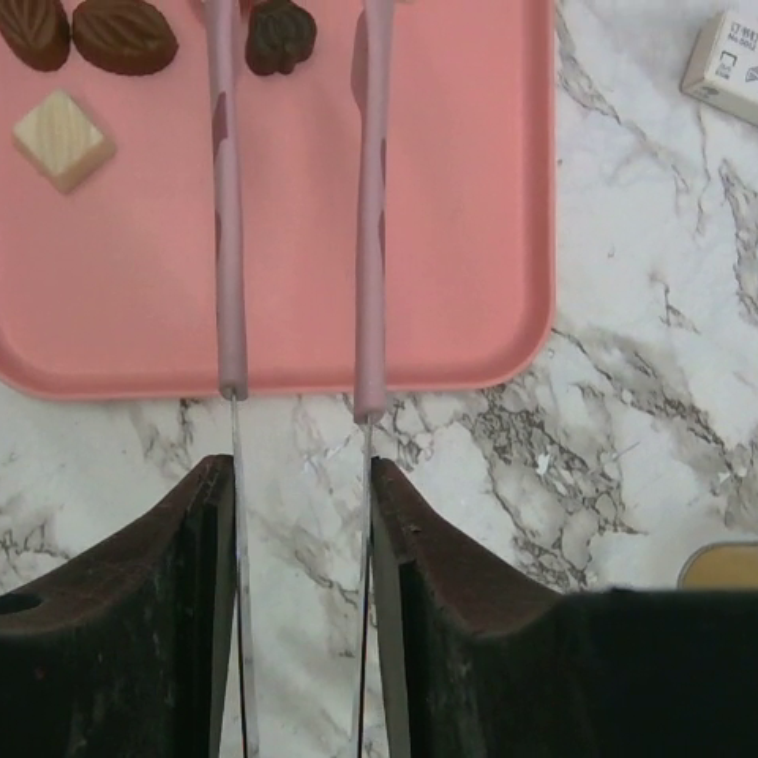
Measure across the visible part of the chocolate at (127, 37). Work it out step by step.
Real span ≈ 3.5 cm
Edges: (75, 37), (176, 37)
Apparent span = 176 - 75 = 101 px
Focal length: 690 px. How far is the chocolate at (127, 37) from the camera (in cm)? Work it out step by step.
Distance = focal length * real span / apparent span = 690 * 3.5 / 101 = 23.9 cm
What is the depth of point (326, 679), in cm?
27.8
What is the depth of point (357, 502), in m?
0.28
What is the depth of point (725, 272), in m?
0.30
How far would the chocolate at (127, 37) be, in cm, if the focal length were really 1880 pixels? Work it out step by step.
Distance = focal length * real span / apparent span = 1880 * 3.5 / 101 = 65.1 cm
